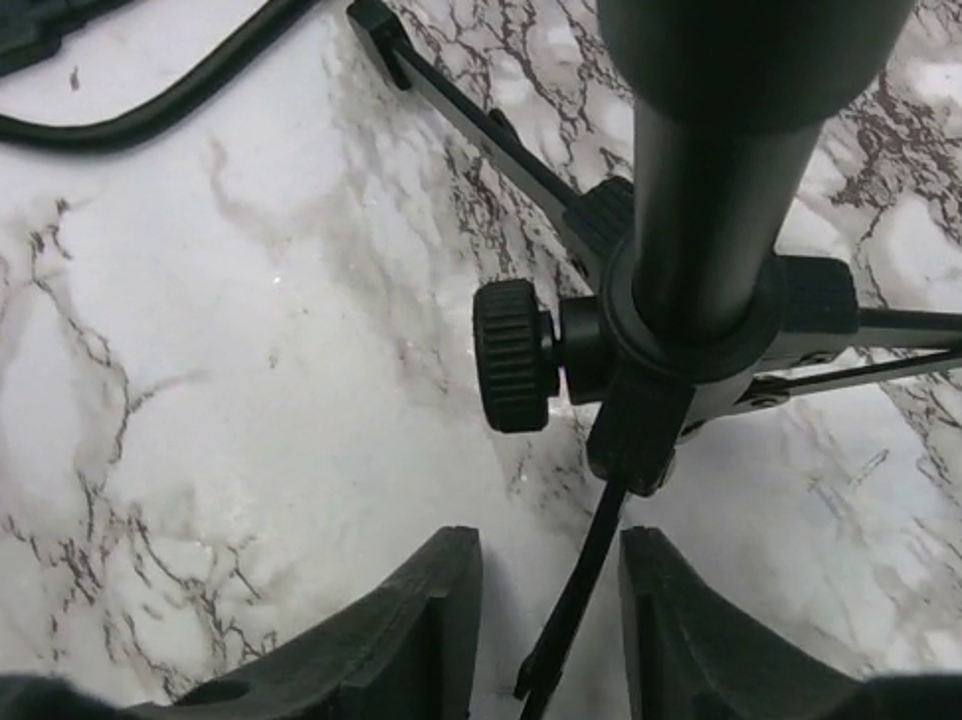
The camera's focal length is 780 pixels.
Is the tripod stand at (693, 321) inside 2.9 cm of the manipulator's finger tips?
No
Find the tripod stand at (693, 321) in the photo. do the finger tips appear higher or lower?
Lower
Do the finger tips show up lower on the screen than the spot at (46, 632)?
No
